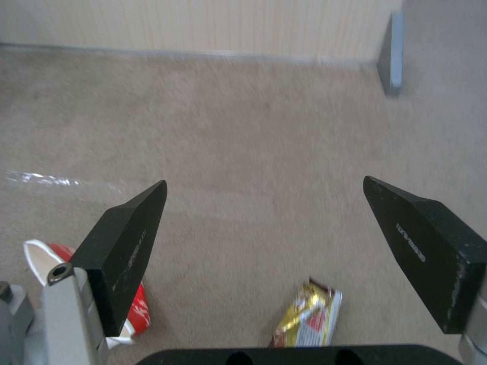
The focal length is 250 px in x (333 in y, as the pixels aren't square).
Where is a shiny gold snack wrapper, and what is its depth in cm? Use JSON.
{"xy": [307, 317], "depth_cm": 29.8}
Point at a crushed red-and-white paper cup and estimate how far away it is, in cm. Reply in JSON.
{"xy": [138, 310], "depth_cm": 31.8}
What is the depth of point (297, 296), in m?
0.329
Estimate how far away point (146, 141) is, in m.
0.541
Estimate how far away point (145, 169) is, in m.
0.494
